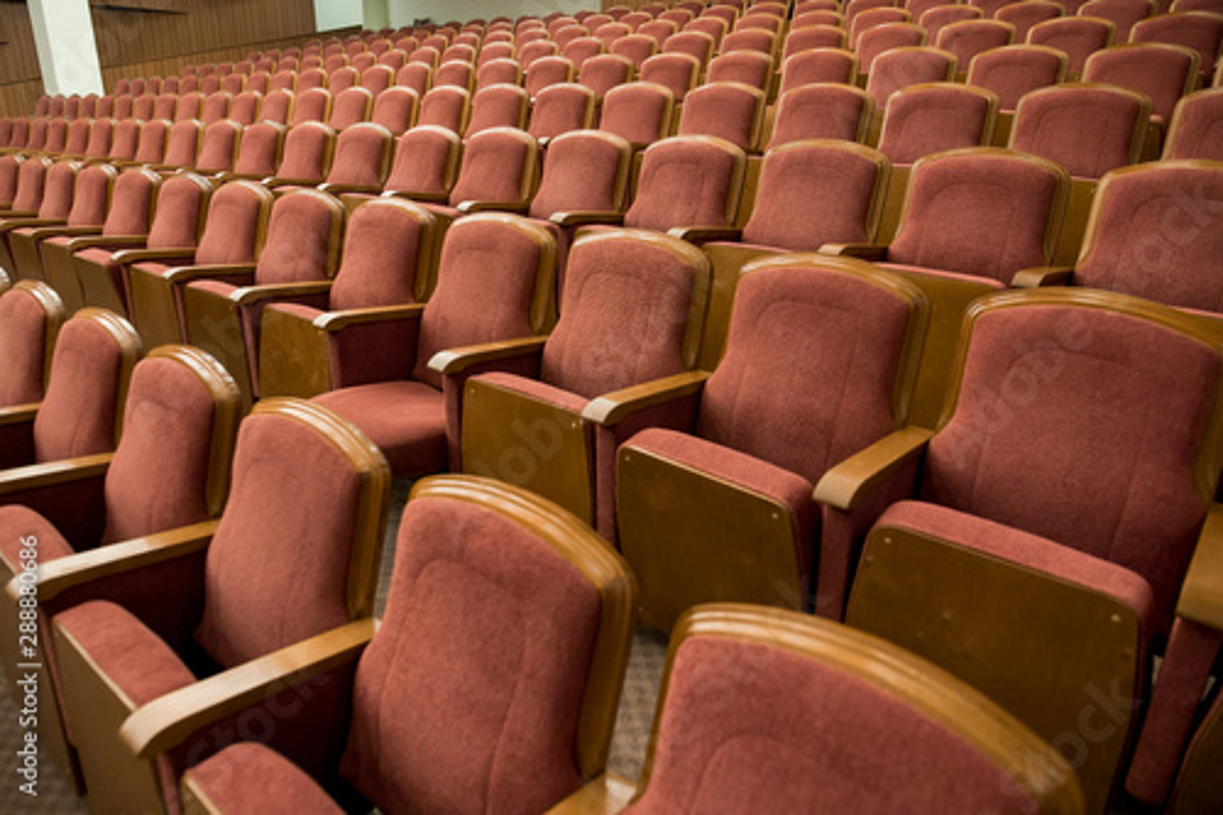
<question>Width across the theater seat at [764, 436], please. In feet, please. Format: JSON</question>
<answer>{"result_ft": 1.5}</answer>
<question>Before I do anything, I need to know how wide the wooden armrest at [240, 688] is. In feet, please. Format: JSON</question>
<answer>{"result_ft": 0.2}</answer>
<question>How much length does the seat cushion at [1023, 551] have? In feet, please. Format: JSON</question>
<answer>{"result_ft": 1.5}</answer>
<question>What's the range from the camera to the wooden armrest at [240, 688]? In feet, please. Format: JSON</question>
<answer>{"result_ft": 5.1}</answer>
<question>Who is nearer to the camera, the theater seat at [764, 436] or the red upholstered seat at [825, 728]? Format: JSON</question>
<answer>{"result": "red upholstered seat"}</answer>
